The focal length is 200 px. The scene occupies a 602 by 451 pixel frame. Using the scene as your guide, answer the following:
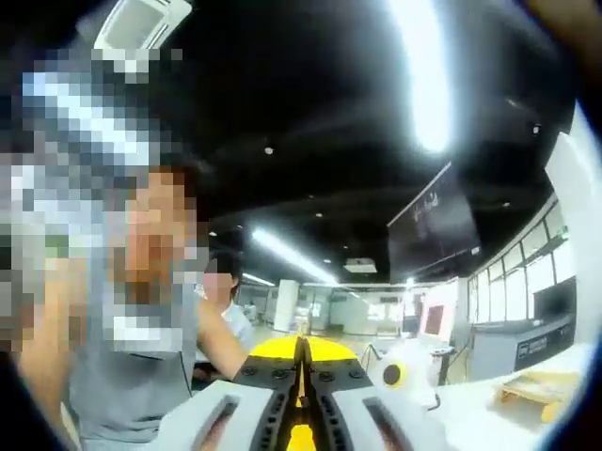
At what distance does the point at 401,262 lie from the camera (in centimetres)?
87.3

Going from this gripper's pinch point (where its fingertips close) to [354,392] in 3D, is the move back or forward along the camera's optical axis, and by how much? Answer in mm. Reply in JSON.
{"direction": "back", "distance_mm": 72}

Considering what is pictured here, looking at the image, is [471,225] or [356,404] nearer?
[356,404]

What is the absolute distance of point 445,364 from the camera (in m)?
0.535

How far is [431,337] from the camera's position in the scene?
589 millimetres

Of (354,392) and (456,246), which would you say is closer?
(354,392)

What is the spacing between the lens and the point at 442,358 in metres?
0.558

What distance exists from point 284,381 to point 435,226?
0.779 metres

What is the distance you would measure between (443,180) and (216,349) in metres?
0.912

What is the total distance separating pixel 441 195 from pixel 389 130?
1.486 meters

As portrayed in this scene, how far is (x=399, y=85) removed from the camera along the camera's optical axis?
1189mm

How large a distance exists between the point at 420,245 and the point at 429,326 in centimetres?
34.3

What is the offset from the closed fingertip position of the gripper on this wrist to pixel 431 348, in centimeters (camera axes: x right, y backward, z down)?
(42.9, -38.3, 30.8)

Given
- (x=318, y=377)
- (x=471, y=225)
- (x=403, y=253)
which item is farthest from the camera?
(x=403, y=253)

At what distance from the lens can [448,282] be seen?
0.577 m

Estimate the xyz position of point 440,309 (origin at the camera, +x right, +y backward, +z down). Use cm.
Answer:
(51.9, -59.1, 25.2)

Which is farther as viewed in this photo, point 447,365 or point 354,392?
point 447,365

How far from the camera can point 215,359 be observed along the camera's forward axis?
0.402 meters

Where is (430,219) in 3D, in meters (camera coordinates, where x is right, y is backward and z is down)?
(0.504, -0.672, -0.095)

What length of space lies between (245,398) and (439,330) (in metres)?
0.763

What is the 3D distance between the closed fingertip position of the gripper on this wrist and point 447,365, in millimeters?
818

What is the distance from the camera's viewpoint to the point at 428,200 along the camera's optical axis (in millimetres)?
685

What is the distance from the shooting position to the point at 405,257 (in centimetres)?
83.7

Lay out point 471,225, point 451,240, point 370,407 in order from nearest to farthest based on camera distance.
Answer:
point 370,407 → point 471,225 → point 451,240

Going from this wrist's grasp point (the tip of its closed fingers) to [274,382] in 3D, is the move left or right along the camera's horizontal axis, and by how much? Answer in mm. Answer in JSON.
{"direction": "left", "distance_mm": 23}

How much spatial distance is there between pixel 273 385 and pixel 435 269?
0.755m

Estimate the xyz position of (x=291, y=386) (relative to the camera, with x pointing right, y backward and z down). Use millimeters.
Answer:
(-5, -62, 56)
